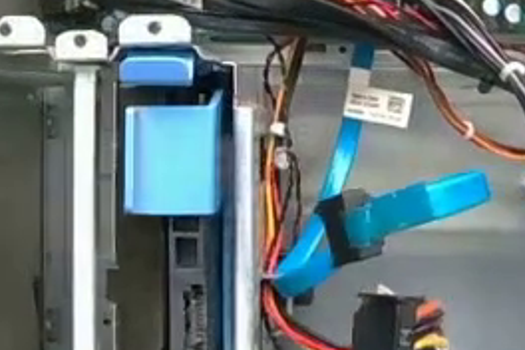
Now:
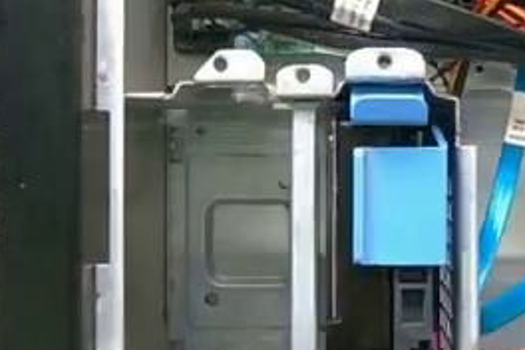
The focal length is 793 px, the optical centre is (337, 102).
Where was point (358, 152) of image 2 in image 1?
[130, 110]
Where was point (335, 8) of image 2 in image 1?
out of view
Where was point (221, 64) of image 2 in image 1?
[5, 29]
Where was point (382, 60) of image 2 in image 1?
[153, 27]
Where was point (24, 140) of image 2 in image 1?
out of view
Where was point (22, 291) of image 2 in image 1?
out of view
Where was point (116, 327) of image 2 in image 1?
out of view
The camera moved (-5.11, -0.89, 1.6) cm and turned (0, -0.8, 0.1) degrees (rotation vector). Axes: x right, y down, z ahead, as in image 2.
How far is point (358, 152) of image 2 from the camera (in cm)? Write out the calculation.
Same point in image 1: (130, 110)
Lens distortion: small
With the camera's turn undone = (130, 110) rotated by (0, 0.8, -0.1) degrees = (142, 110)
Disparity in x = 142 - 358 = -216 px
Pixels from centre = 142 - 337 = -195 px
Depth = (focal length * move right - pixels from centre * move ahead) / disparity = (793 * (-5.11) - (-195) * 1.6) / (-216) = (-4052.23 - (-312)) / (-216) = -3740.23 / (-216) = 17.3 cm
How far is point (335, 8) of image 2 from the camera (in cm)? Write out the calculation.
Same point in image 1: out of view, so can't triangulate
Depth by eye ~ 24.5 cm
